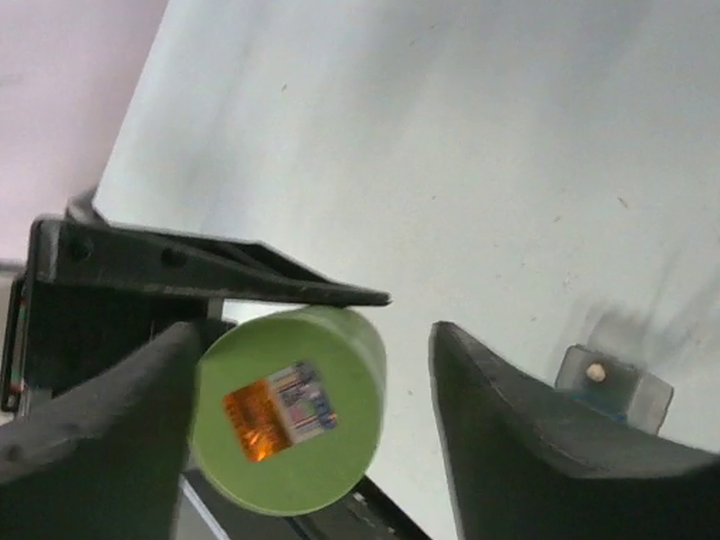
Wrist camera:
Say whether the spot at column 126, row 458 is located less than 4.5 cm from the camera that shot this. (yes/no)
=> No
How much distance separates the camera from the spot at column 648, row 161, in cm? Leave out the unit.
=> 35.0
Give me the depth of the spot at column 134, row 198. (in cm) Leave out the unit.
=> 66.2
